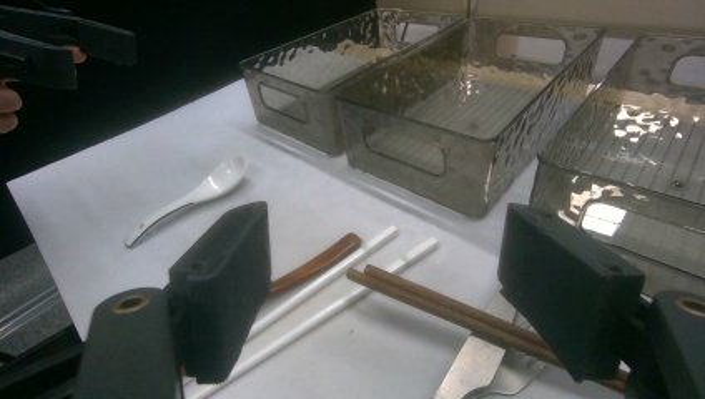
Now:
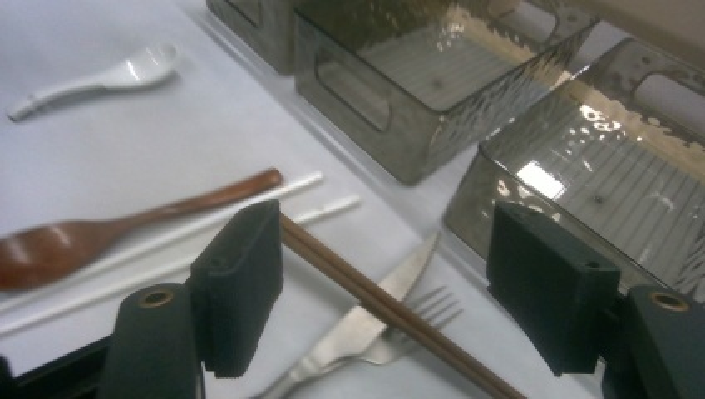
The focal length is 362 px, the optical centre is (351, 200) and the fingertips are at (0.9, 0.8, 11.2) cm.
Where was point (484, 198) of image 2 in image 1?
[561, 204]
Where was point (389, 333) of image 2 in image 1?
[512, 359]
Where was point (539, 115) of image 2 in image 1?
[583, 123]
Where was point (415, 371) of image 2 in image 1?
[551, 394]
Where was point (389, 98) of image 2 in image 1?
[440, 143]
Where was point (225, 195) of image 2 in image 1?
[314, 266]
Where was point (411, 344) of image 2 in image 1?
[538, 366]
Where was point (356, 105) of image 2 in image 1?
[409, 160]
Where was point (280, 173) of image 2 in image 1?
[357, 236]
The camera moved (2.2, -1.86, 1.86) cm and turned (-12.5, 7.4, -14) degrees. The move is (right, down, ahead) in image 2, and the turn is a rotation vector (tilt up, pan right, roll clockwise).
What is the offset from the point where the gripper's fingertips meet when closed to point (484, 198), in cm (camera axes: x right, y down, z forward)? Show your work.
In image 1: (561, 204)
Lens distortion: small
With the camera's turn undone = (561, 204) rotated by (12.5, -7.4, 14) degrees = (507, 170)
Disparity in y = 170 − 198 = -28 px
Pixels from centre = 170 − 200 = -30 px
Depth = (focal length × move down − pixels from centre × move ahead) ÷ disparity = (362 × (-1.86) − (-30) × 1.86) ÷ (-28) = (-673.32 − (-55.8)) ÷ (-28) = -617.52 ÷ (-28) = 22.1 cm
Right of the camera = (x − centre x) × depth ÷ focal length = (484 − 351) × 22.1 ÷ 362 = 8.1 cm
Down from the camera = (y − centre y) × depth ÷ focal length = (198 − 200) × 22.1 ÷ 362 = -0.1 cm
From the fingertips = (right, down, depth) − fingertips = (8.1, -0.1, 22.1) − (0.9, 0.8, 11.2) = (7.2, -0.9, 10.9) cm
If I closed now, would that point be between the fingertips? no
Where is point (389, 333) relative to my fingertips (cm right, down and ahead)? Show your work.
In image 1: (512, 359)
Lens distortion: small
With the camera's turn undone = (512, 359) rotated by (12.5, -7.4, 14) degrees = (421, 292)
Disparity in y = 292 − 333 = -41 px
Pixels from centre = 292 − 200 = 92 px
Depth = (focal length × move down − pixels from centre × move ahead) ÷ disparity = (362 × (-1.86) − 92 × 1.86) ÷ (-41) = (-673.32 − 171.12) ÷ (-41) = -844.44 ÷ (-41) = 20.6 cm
Right of the camera = (x − centre x) × depth ÷ focal length = (389 − 351) × 20.6 ÷ 362 = 2.2 cm
Down from the camera = (y − centre y) × depth ÷ focal length = (333 − 200) × 20.6 ÷ 362 = 7.6 cm
From the fingertips = (right, down, depth) − fingertips = (2.2, 7.6, 20.6) − (0.9, 0.8, 11.2) = (1.3, 6.8, 9.4) cm
If I closed now, would that point be between the fingertips? no
